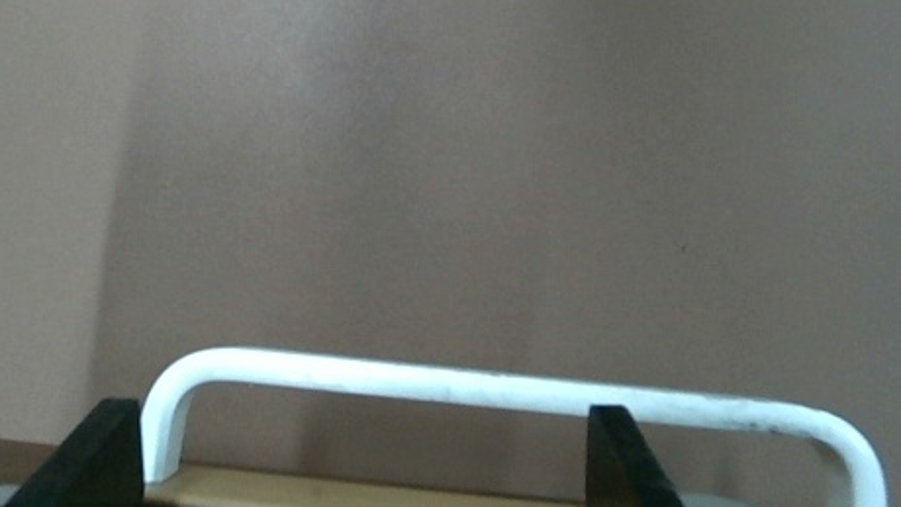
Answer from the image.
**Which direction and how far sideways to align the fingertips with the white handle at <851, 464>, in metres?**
From here, 0.122m right.

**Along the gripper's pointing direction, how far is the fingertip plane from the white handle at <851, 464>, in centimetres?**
That'd be 2.5cm.

